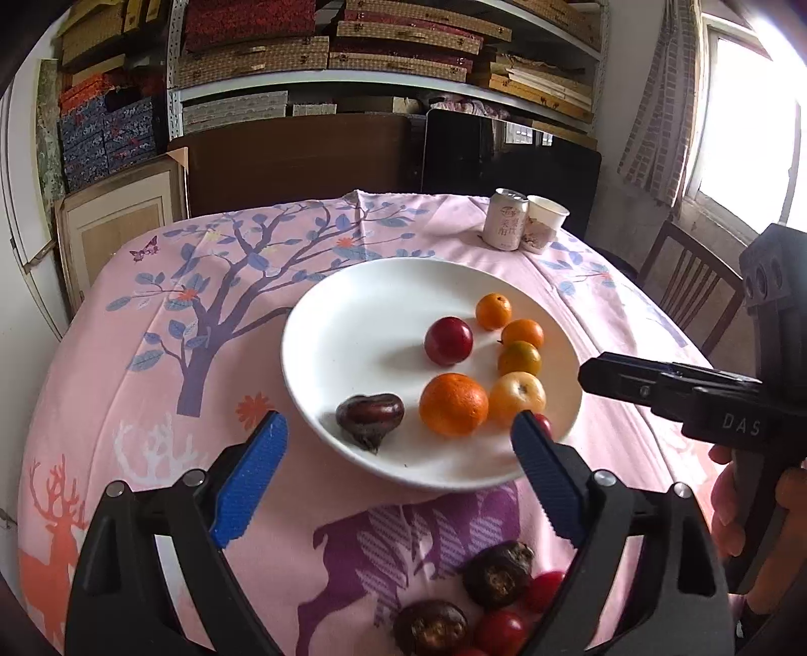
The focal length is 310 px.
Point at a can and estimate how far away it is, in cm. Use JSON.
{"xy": [503, 231], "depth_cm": 44.9}
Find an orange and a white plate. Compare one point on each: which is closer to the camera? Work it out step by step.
Orange: at (452, 406), depth ~ 19.0 cm
White plate: at (354, 333), depth ~ 28.1 cm
Depths: 19.0 < 28.1
Closer: orange
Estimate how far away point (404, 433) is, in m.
0.212
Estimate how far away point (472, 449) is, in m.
0.203
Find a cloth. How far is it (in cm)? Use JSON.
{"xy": [164, 372], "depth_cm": 22.7}
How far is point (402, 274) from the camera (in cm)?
33.8
